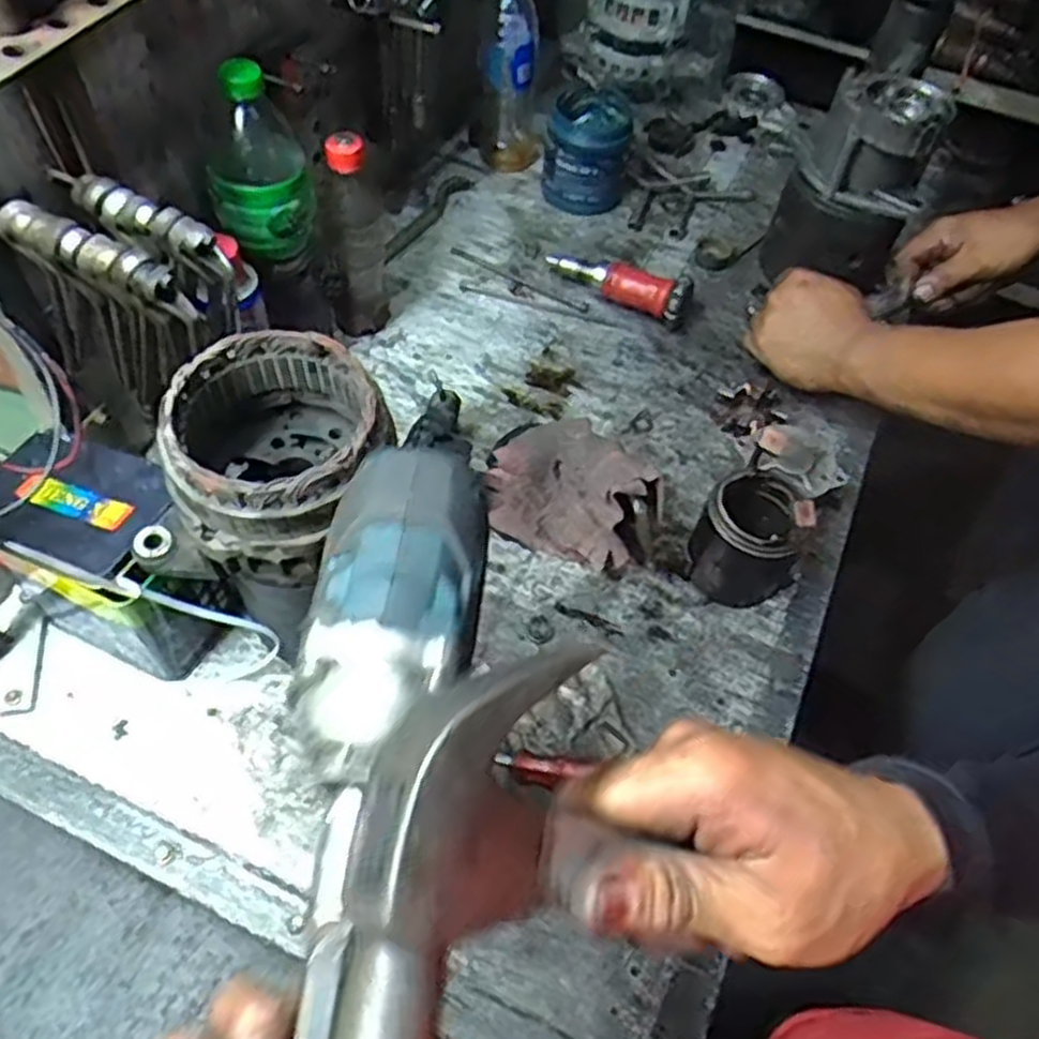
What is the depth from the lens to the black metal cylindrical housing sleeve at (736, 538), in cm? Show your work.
Opposite edges: (743, 470), (743, 608)
Physical span parallel to the image plane ≈ 10.9 cm
Span in the image = 608 − 470 = 138 px
Focal length ≈ 840 px
Depth = focal length × physical span ÷ span in the image = 840 × 10.9 ÷ 138 = 66.3 cm
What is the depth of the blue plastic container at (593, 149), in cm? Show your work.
Opposite edges: (582, 84), (582, 215)
Physical span parallel to the image plane ≈ 14.6 cm
Span in the image = 215 − 84 = 131 px
Depth = focal length × physical span ÷ span in the image = 840 × 14.6 ÷ 131 = 93.6 cm
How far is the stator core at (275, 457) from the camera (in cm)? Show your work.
Opposite edges: (275, 329), (275, 580)
Physical span parallel to the image plane ≈ 14.6 cm
Span in the image = 580 − 329 = 251 px
Depth = focal length × physical span ÷ span in the image = 840 × 14.6 ÷ 251 = 48.9 cm
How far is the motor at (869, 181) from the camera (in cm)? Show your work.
Opposite edges: (900, 77), (824, 274)
Physical span parallel to the image plane ≈ 20.9 cm
Span in the image = √((900 − 824)² + (274 − 77)²) = 211 px
Depth = focal length × physical span ÷ span in the image = 840 × 20.9 ÷ 211 = 83.2 cm
